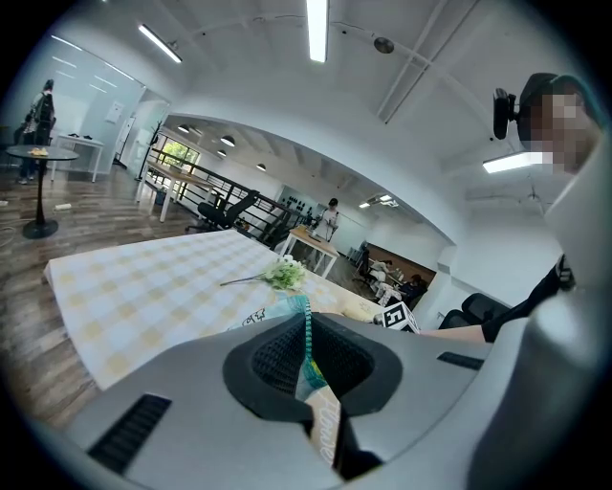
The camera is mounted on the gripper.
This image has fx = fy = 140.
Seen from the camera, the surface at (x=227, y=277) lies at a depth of 0.39 m.
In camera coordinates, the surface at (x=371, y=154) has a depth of 2.40 m.
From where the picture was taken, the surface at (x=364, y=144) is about 2.37 m away.
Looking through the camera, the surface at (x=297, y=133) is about 2.42 m away.
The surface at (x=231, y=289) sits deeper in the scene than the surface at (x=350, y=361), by 0.29 m.
